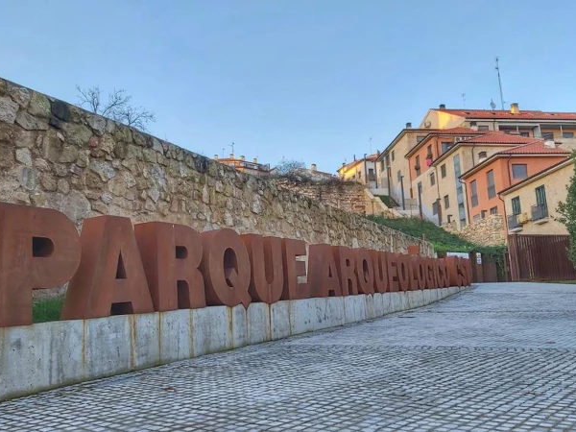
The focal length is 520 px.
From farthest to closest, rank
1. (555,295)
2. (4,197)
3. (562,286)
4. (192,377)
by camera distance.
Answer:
(562,286) > (555,295) > (4,197) > (192,377)

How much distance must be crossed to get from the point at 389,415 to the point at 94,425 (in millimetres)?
1430

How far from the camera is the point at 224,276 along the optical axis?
5.31 meters

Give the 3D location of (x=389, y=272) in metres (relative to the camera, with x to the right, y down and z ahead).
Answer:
(1.97, 1.09, 10.30)

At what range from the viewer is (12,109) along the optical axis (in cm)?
458

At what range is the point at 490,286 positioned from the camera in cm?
1945

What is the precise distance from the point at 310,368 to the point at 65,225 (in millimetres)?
2110

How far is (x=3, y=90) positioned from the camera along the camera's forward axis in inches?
178

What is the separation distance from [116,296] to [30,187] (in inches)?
59.4

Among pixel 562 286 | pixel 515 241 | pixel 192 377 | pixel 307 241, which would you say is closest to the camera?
pixel 192 377

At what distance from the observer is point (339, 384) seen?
11.1ft

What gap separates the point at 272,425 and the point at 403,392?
3.33ft

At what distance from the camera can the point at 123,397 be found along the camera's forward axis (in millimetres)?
3090

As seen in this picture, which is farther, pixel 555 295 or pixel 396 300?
pixel 555 295

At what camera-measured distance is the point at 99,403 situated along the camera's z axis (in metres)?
2.95

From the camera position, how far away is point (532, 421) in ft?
8.10

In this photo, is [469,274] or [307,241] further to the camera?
[469,274]

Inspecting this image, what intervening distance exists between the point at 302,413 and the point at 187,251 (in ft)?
8.26

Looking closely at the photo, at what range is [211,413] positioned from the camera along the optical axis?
2.68 m

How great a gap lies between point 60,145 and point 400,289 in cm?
764

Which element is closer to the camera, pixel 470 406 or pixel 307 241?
pixel 470 406

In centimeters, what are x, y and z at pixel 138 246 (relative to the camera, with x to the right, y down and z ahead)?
(-130, 26, 453)

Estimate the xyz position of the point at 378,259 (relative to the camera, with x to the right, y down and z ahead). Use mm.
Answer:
(1673, 808, 9775)
